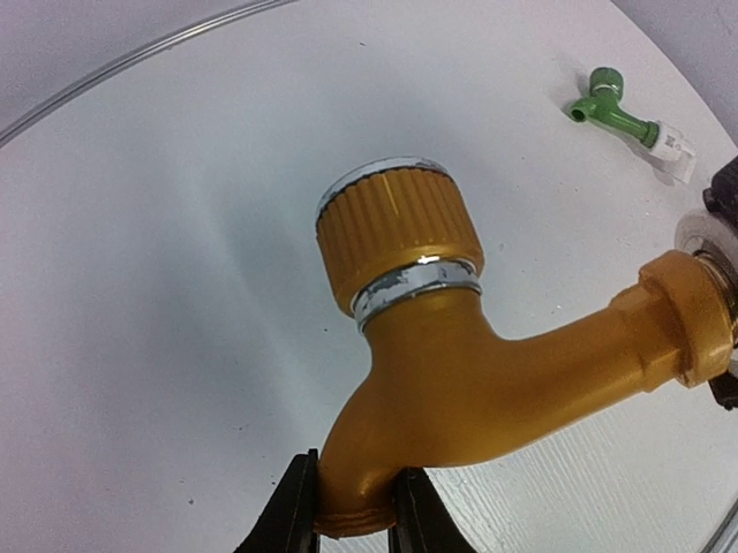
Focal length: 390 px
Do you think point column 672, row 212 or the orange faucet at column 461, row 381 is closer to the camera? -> the orange faucet at column 461, row 381
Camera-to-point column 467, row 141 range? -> around 305 millimetres
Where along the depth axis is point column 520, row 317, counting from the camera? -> around 263 millimetres
